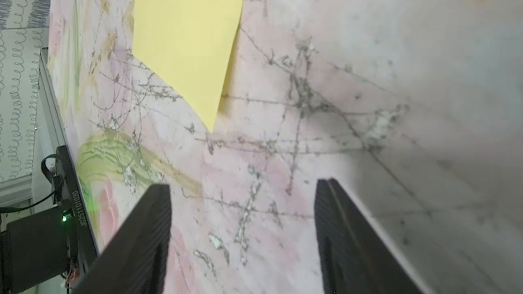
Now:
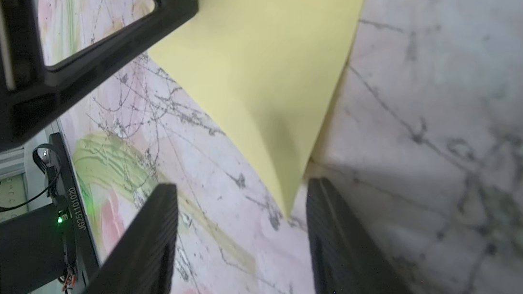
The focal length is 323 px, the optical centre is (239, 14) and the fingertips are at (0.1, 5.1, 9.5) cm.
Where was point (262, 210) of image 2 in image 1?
[204, 144]
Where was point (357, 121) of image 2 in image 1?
[246, 61]
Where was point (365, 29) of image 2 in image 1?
[246, 3]
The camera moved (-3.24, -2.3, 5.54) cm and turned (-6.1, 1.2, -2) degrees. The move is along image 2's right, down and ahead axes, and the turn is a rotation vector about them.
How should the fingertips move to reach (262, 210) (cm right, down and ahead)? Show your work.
Same point in image 1: (204, 144)
Lens distortion: small
Corrected for the turn = (204, 144) rotated by (6.1, -1.2, 2) degrees = (195, 104)
Shift in y = 104 - 210 = -106 px
Pixels from centre = 104 - 14 = 90 px
Depth = (focal length * move down - pixels from centre * move ahead) / shift = (323 * (-2.3) - 90 * 5.54) / (-106) = (-742.9 - 498.6) / (-106) = -1241.5 / (-106) = 11.7 cm
Right of the camera ≈ 0.8 cm
Down from the camera ≈ 6.6 cm
Offset = (right, down, depth) - fingertips = (0.8, 6.6, 11.7) - (0.1, 5.1, 9.5) = (0.7, 1.5, 2.2) cm
Is that point where the fingertips would close? no
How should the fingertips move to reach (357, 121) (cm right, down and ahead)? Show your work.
Same point in image 1: (246, 61)
Lens distortion: small
Corrected for the turn = (246, 61) rotated by (6.1, -1.2, 2) degrees = (238, 26)
Shift in x = 238 - 357 = -119 px
Pixels from centre = 238 - 239 = -1 px
Depth = (focal length * move right - pixels from centre * move ahead) / shift = (323 * (-3.24) - (-1) * 5.54) / (-119) = (-1046.52 - (-5.54)) / (-119) = -1040.98 / (-119) = 8.7 cm
Right of the camera ≈ 3.2 cm
Down from the camera ≈ 2.7 cm
Offset = (right, down, depth) - fingertips = (3.2, 2.7, 8.7) - (0.1, 5.1, 9.5) = (3.1, -2.4, -0.8) cm
Is that point where the fingertips would close? no
